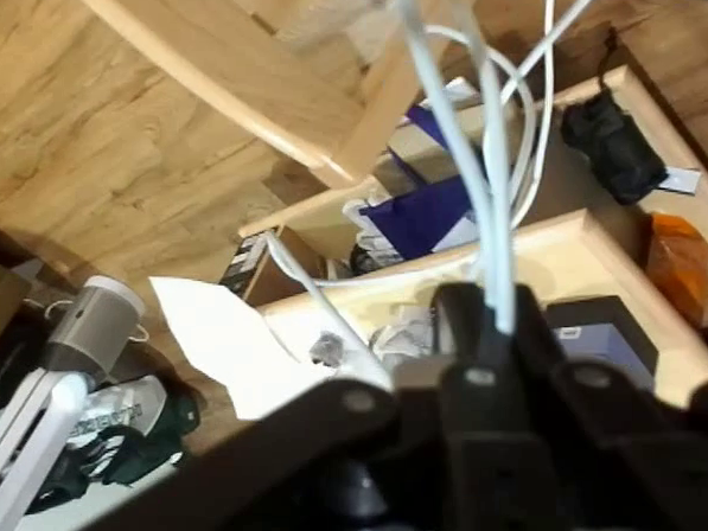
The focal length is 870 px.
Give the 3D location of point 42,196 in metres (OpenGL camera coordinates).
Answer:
(-0.925, 0.206, -2.556)

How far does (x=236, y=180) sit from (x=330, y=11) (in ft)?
5.089

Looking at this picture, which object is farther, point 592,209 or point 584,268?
point 592,209

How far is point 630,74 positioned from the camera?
144.2 cm

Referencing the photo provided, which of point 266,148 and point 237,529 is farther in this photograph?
point 266,148

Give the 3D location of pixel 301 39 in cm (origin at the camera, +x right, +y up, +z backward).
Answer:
(-3.8, 16.5, -63.2)

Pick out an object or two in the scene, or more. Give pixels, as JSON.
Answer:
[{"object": "white cable", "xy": [498, 255]}]

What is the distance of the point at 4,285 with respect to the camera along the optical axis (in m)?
2.858

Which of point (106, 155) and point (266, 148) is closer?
point (266, 148)

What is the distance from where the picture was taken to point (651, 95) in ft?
5.079

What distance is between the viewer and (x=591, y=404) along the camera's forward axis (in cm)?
12.4

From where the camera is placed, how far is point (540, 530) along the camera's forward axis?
9.0 cm

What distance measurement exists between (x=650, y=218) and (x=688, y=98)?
0.218 metres

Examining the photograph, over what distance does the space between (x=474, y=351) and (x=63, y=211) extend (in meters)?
2.609

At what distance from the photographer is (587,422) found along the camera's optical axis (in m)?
0.119

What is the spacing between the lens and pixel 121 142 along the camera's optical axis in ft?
7.263

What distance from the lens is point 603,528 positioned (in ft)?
0.360

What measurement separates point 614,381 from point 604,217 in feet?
4.752
